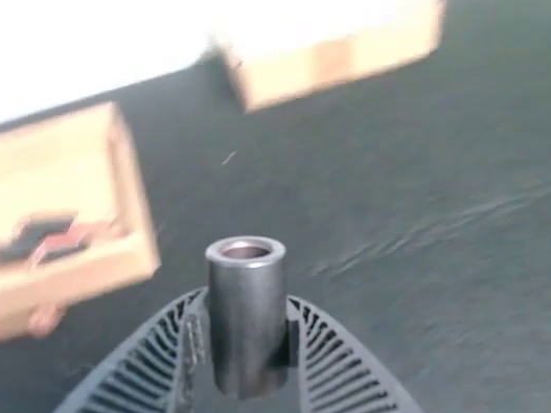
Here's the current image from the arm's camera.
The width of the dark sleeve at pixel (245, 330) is 1.9 centimetres.
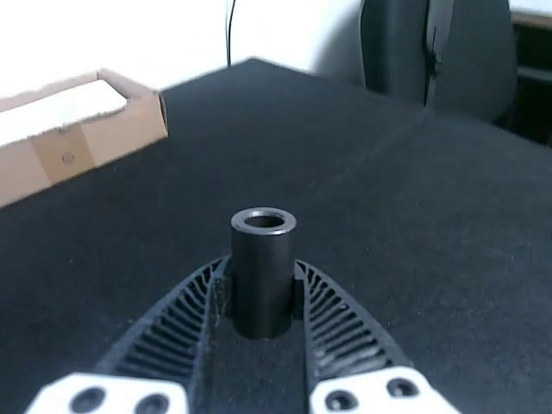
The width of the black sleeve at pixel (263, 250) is 2.0 centimetres.
